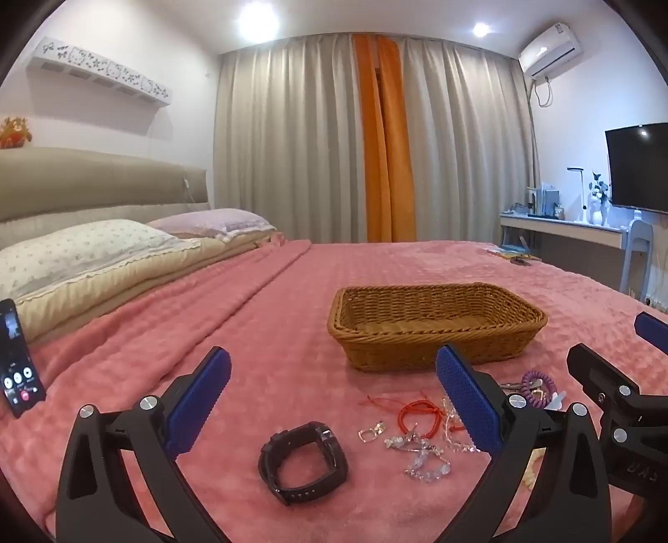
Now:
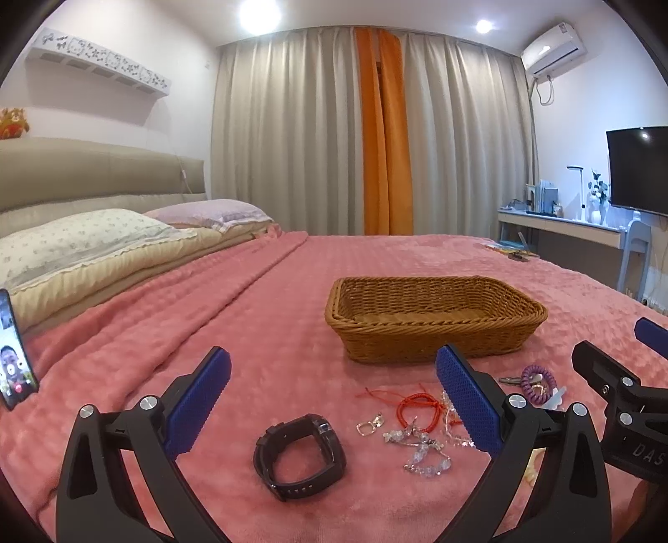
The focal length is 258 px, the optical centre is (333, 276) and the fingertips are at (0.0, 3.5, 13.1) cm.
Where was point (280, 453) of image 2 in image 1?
[284, 459]
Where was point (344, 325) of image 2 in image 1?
[346, 335]
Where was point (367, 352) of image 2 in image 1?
[369, 360]
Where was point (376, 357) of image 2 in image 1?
[378, 365]
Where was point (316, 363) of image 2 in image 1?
[319, 372]
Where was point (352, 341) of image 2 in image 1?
[355, 350]
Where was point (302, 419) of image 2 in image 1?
[306, 427]
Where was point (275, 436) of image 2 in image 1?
[280, 443]
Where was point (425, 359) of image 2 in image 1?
[426, 366]
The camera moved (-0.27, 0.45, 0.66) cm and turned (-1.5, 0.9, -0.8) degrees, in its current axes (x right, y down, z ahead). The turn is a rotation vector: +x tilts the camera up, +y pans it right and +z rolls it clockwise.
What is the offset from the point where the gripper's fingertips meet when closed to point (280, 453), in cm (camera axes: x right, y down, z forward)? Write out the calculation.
In image 1: (284, 459)
Lens distortion: too large to triangulate
Depth by eye ≈ 16.4 cm
Right of the camera ≈ -4.2 cm
Down from the camera ≈ 13.8 cm
Offset = (right, down, depth) - fingertips = (-4.2, 13.8, 16.4) - (0.0, 3.5, 13.1) = (-4.2, 10.3, 3.3) cm
Between the fingers? no
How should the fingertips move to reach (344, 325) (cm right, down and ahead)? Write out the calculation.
In image 1: (346, 335)
Lens distortion: small
Without the rotation = (346, 335) rotated by (1.5, -0.9, 0.8) degrees = (341, 328)
Shift in x = 341 - 344 = -3 px, too small to triangulate
Depth by eye ≈ 25.5 cm
Right of the camera = (x - centre x) · depth / focal length = (344 - 333) · 25.5 / 258 = 1.1 cm
Down from the camera = (y - centre y) · depth / focal length = (325 - 276) · 25.5 / 258 = 4.8 cm
Offset = (right, down, depth) - fingertips = (1.1, 4.8, 25.5) - (0.0, 3.5, 13.1) = (1.1, 1.3, 12.4) cm
Between the fingers? no
